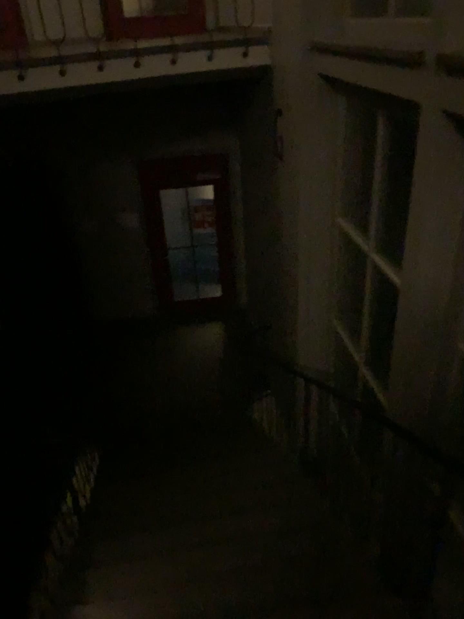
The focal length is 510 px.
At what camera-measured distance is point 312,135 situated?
359cm

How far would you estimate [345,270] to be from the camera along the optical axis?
3.57 metres

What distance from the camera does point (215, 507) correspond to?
11.0ft

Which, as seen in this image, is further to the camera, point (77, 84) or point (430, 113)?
point (77, 84)

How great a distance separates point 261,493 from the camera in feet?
11.4

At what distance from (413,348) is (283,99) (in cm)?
227

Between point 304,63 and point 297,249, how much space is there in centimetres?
146

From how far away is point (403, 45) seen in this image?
82.4 inches

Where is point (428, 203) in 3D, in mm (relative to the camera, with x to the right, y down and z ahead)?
(783, -396, 2041)

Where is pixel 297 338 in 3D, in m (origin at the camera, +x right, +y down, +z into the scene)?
(0.60, 0.32, 4.65)

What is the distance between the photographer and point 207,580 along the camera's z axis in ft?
8.23

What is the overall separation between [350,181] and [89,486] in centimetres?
301

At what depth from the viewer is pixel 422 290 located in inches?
88.8

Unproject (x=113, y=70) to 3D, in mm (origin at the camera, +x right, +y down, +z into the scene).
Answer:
(-901, -1784, 3939)

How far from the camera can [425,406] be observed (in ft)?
8.18

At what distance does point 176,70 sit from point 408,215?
275 centimetres

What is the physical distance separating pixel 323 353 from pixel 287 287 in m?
0.69

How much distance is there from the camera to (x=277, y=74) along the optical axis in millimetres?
3773

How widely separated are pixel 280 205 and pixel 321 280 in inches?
31.7
